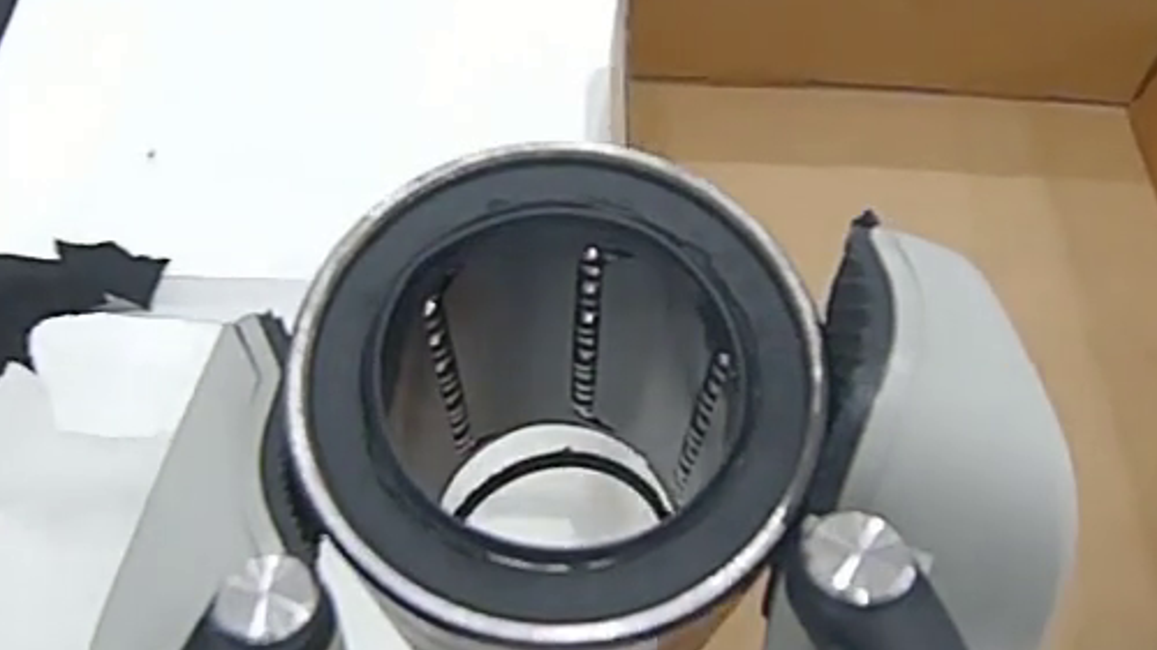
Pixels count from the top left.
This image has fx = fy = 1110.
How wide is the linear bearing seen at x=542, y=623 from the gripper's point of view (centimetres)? about 5.1 centimetres
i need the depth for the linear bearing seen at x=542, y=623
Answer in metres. about 0.099 metres
